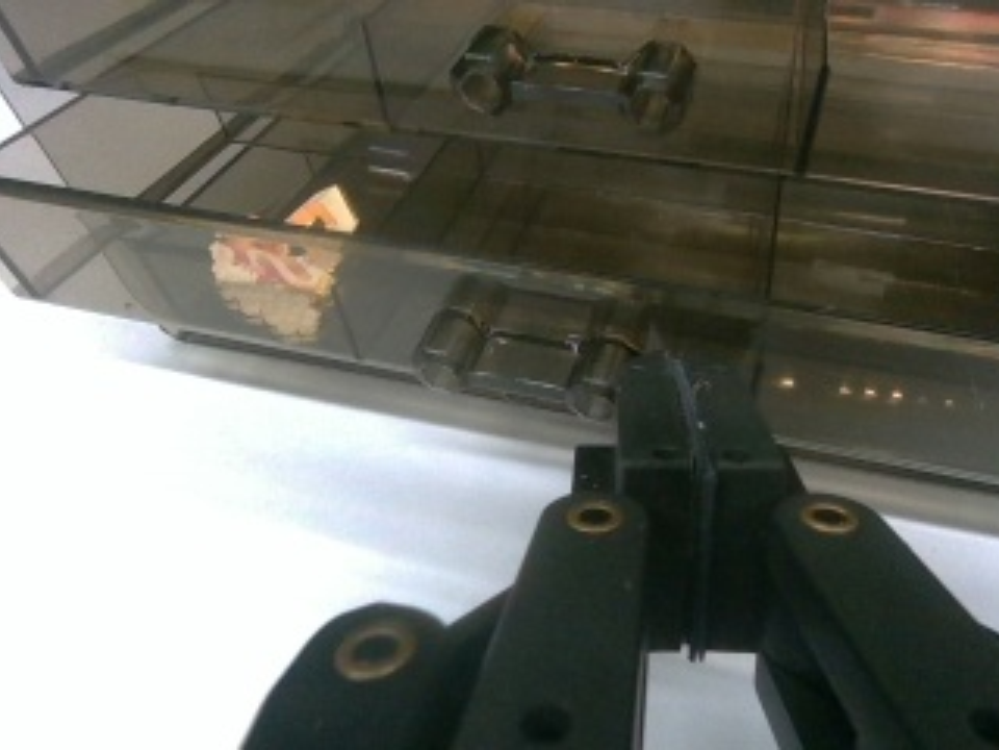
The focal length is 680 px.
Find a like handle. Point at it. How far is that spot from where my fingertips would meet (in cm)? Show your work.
Where the fingertips would meet: pixel (658, 414), depth ≈ 11.2 cm
Like handle: pixel (569, 76), depth ≈ 10.3 cm
Forward = object depth - fingertip depth = 10.3 - 11.2 = -0.9 cm
Right of the fingertips ≈ -1.4 cm
Down from the fingertips ≈ -5.2 cm
Straight-line distance = √(forward² + right² + down²) = √((-0.9)² + (-1.4)² + (-5.2)²) = 5.5 cm
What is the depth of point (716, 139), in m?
0.108
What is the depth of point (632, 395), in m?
0.091
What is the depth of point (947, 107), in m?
0.098
